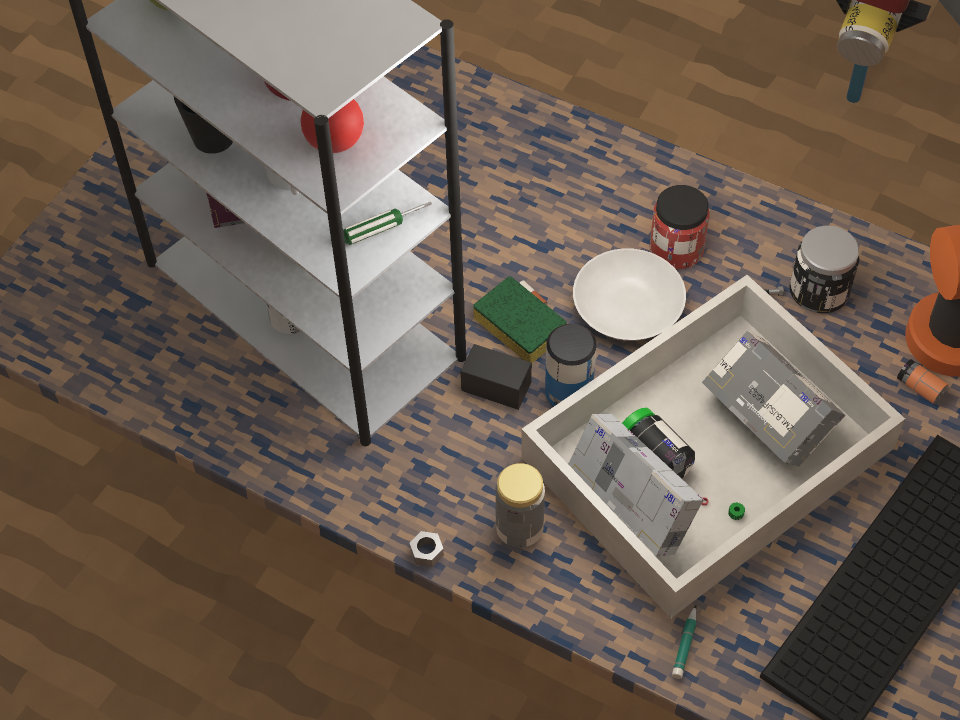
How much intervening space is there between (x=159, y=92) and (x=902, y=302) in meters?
1.069

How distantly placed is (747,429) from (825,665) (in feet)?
1.162

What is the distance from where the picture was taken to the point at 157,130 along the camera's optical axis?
215.8 centimetres

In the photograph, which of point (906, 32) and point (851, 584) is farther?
point (906, 32)

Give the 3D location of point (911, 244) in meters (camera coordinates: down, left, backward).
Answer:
(-0.168, -0.627, -2.446)

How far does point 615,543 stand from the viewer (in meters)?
2.139

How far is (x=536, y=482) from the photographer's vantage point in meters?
2.096

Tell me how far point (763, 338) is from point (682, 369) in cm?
12.7

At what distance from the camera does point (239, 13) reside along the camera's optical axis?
1826 mm

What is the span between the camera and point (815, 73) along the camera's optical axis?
3.521 m

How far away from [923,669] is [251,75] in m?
1.093

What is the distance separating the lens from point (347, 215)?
2.076 metres

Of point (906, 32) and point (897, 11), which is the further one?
point (906, 32)

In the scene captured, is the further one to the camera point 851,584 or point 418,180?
point 418,180

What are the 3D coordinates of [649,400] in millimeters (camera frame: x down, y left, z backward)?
(55, -232, -2300)

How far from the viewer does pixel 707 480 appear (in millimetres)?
2229

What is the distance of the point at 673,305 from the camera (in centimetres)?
236.7
